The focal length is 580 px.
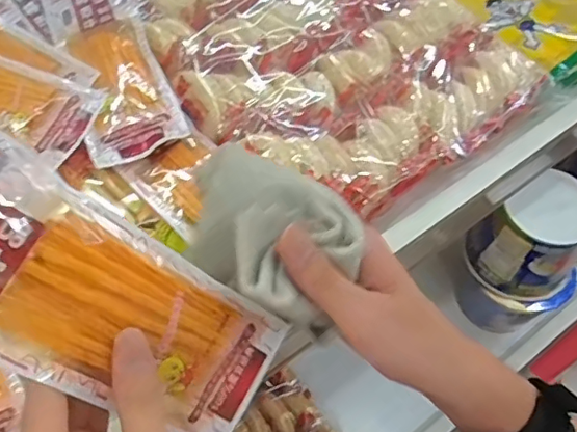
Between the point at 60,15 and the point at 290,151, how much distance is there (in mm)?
271

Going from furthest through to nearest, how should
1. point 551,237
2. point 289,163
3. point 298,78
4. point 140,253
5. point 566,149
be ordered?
point 566,149 > point 551,237 > point 298,78 > point 289,163 > point 140,253

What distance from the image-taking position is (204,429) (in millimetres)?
309

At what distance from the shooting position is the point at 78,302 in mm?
250

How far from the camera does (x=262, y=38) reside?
55.1 centimetres

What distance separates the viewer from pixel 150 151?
47.8cm

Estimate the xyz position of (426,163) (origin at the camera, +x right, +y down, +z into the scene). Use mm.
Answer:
(114, -42, 481)

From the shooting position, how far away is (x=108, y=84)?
0.502m

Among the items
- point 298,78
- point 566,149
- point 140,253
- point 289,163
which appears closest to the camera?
point 140,253

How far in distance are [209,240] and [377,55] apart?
313mm

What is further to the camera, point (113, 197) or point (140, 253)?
point (113, 197)

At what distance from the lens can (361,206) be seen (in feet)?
1.541

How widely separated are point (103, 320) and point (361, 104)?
33.1 cm

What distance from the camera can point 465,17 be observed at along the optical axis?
0.581 metres

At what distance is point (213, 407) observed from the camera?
0.310m

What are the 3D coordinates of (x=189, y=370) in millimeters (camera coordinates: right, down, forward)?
(-50, 79, 290)

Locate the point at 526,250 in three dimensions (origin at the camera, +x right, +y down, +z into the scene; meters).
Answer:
(0.261, 0.039, 0.638)

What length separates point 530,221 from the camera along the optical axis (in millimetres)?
627

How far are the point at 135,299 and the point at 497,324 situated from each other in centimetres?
62.6

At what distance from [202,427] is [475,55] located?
0.414m

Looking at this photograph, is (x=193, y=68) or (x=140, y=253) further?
(x=193, y=68)

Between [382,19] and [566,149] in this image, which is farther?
[566,149]

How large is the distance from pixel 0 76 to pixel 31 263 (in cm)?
34.9
